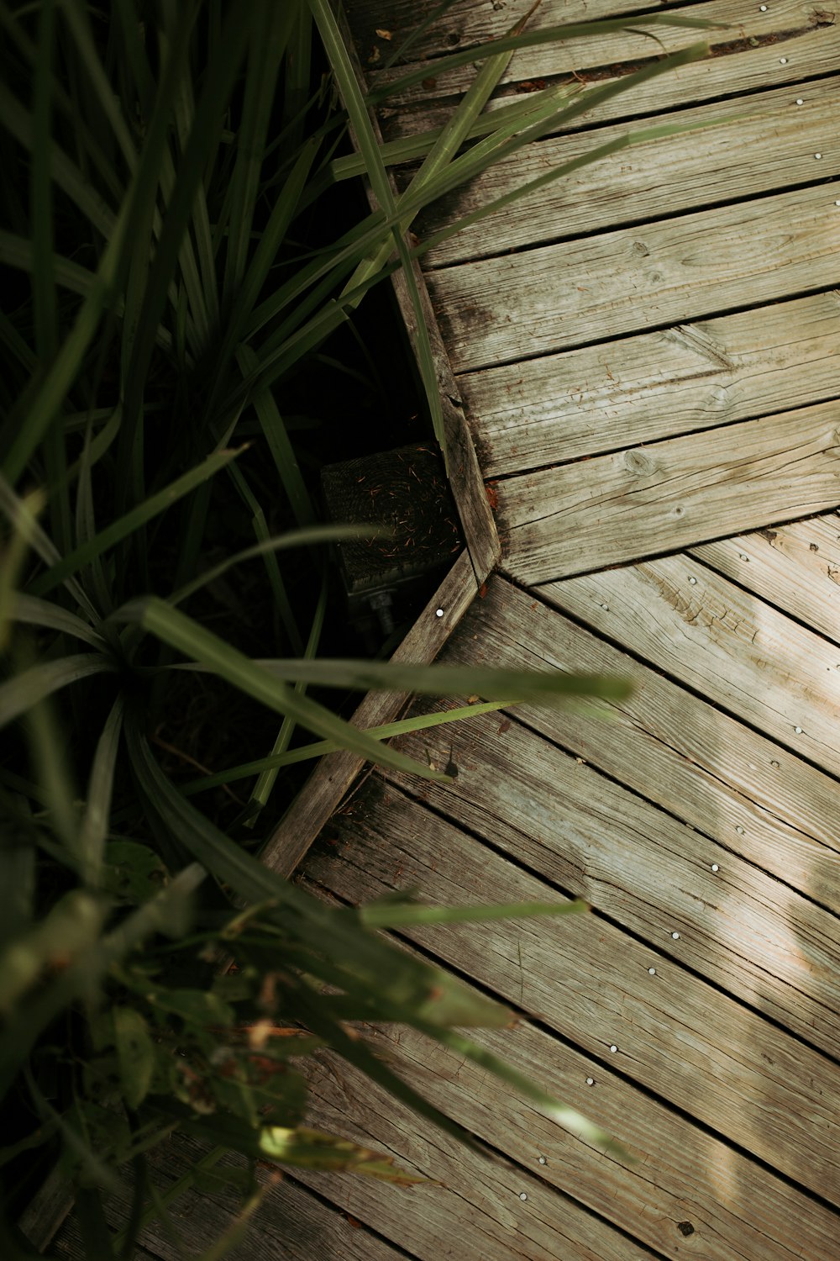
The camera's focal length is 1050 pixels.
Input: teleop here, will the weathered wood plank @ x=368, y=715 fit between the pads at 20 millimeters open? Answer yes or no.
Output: no
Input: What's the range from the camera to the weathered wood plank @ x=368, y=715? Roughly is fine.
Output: roughly 1470 millimeters
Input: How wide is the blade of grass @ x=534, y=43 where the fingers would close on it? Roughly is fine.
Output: roughly 17 millimeters
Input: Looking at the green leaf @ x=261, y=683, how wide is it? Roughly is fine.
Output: roughly 24 millimeters
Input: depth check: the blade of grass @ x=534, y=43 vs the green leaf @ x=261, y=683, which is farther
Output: the blade of grass
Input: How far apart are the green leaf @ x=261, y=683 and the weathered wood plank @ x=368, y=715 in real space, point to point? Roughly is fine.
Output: roughly 558 millimeters
